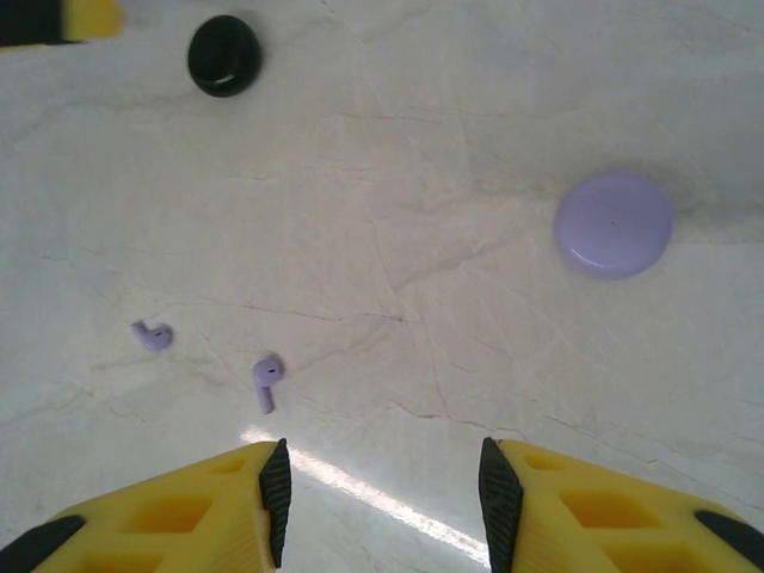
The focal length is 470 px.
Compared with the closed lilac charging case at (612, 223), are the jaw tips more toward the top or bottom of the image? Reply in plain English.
The jaw tips are nearer the bottom of the image than the closed lilac charging case at (612, 223).
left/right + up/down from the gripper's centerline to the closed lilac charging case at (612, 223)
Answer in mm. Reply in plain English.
103 millimetres to the right and 6 millimetres up in the tool frame.
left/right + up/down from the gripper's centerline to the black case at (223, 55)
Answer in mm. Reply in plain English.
96 millimetres to the left and 74 millimetres up in the tool frame.
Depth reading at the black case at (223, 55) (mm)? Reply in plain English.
286 millimetres or so.
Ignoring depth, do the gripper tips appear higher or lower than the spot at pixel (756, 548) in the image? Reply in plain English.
In the image, the gripper tips appear higher than the spot at pixel (756, 548).
